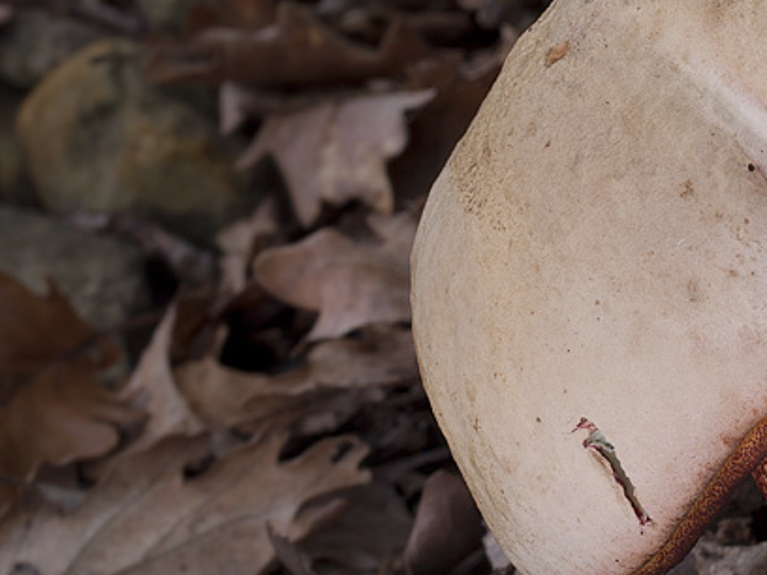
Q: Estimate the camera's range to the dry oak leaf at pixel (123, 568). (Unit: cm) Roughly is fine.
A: Approximately 40 cm
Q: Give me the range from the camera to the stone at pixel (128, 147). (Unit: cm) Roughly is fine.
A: Approximately 51 cm
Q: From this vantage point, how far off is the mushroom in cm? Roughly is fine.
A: Approximately 27 cm
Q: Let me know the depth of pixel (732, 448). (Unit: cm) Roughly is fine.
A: Approximately 27 cm
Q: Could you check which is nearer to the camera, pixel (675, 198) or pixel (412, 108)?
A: Pixel (675, 198)
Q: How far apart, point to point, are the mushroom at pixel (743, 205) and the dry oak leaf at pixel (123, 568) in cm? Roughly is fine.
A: Approximately 19 cm
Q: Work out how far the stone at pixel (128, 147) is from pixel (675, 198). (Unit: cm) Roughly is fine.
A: Approximately 27 cm
